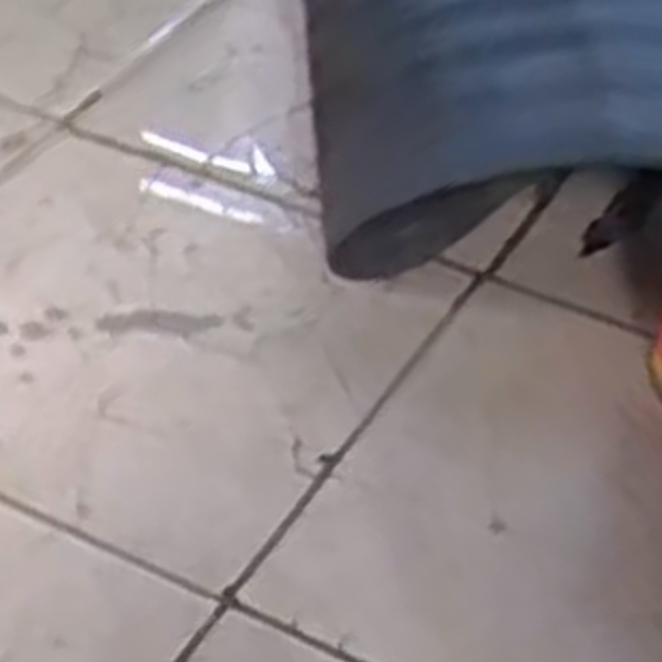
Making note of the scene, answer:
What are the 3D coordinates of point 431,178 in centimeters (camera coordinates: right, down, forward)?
(8.0, -12.2, 134.0)

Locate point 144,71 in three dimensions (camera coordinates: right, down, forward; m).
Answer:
(-0.174, -0.241, 1.524)

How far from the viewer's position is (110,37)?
5.062ft

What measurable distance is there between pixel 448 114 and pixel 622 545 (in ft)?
1.326

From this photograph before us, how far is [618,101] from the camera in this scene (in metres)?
1.334

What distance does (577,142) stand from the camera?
4.416 ft

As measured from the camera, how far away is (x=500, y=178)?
1353 mm

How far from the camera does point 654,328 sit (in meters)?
1.298

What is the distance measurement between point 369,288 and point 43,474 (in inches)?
12.97

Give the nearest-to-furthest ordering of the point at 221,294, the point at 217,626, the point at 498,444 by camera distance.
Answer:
1. the point at 217,626
2. the point at 498,444
3. the point at 221,294

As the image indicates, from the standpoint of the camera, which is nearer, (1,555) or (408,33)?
(1,555)

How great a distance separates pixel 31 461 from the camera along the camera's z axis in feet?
3.696

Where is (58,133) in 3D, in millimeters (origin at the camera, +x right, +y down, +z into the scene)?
(-237, -172, 1420)

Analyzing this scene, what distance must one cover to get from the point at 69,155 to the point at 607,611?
61.8 centimetres

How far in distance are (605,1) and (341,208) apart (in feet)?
0.884

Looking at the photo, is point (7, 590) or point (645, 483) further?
point (645, 483)

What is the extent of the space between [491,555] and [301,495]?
13.6 centimetres

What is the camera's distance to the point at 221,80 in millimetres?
1512

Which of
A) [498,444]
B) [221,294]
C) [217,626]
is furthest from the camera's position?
[221,294]

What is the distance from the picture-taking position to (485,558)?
1.111 m

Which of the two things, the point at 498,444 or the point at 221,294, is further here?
the point at 221,294

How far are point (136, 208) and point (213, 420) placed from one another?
259mm

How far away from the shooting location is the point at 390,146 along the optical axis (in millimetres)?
1336
